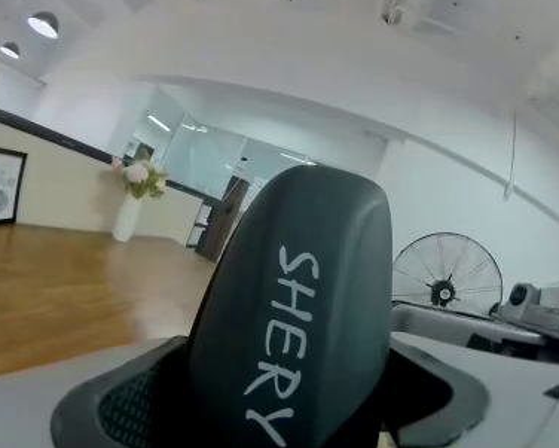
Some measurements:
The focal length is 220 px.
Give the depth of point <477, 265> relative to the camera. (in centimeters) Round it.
112 centimeters
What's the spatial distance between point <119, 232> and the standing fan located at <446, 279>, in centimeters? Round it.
176 centimeters
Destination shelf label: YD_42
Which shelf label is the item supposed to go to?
YD_42
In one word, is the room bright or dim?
Bright
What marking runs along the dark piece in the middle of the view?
White lettering reading SHERY
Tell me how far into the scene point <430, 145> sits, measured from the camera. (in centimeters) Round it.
163 centimeters
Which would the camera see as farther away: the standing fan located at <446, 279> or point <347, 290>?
the standing fan located at <446, 279>
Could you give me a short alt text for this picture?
A dark gripper fills the foreground of a bright white room with a wooden surface, a vase of flowers and a large fan.
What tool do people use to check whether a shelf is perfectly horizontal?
A spirit level
